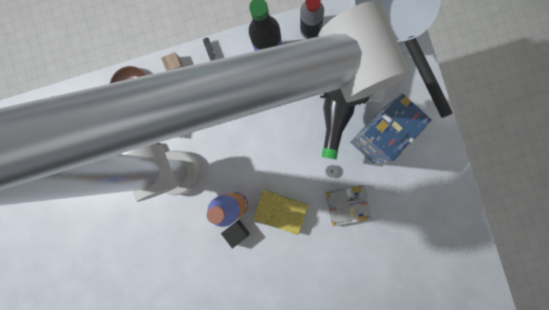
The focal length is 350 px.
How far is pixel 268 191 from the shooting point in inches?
30.37

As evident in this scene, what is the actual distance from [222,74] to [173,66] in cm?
51.7

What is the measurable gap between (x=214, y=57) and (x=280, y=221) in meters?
0.39

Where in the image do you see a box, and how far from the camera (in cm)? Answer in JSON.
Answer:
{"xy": [391, 130], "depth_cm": 59.5}

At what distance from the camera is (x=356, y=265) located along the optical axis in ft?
2.47

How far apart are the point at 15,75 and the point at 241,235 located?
144.1cm

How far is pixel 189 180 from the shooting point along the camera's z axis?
2.475 ft

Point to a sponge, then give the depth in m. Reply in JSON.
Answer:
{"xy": [280, 212], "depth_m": 0.742}

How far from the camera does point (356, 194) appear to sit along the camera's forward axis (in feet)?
2.41

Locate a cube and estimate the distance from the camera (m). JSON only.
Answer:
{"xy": [172, 61], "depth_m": 0.772}

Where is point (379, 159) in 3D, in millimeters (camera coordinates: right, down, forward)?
(206, 9, 671)

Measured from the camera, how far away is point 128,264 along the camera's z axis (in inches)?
31.14

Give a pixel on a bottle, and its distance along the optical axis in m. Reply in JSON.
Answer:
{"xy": [263, 26], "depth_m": 0.600}

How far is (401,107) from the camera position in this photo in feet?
1.96

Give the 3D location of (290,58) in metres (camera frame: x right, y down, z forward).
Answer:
(0.016, -0.090, 0.326)

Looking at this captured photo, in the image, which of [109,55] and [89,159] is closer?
[89,159]

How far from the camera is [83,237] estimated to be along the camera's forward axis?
2.629 feet

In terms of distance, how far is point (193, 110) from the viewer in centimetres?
29.3

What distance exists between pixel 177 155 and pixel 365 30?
0.52 meters

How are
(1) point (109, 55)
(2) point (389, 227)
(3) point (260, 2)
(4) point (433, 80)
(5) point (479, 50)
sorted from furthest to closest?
(1) point (109, 55)
(5) point (479, 50)
(2) point (389, 227)
(4) point (433, 80)
(3) point (260, 2)

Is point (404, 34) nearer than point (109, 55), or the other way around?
point (404, 34)
